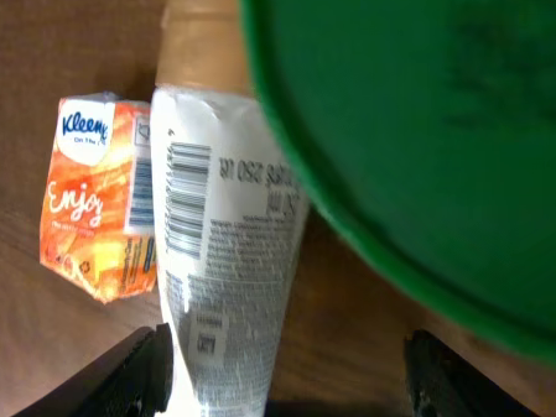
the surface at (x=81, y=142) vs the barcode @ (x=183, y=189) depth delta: 6.6 centimeters
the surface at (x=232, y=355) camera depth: 9.7 centimeters
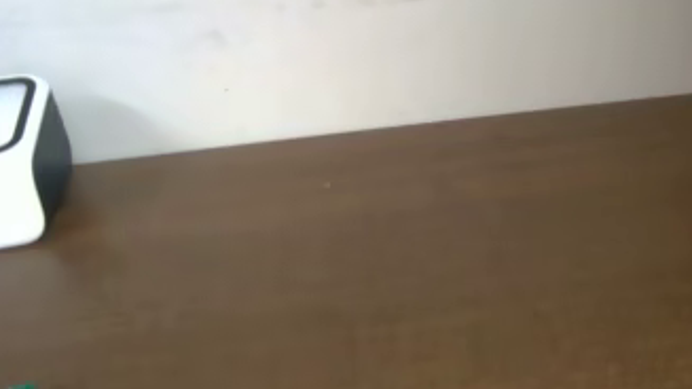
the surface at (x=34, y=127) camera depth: 53.3 centimeters
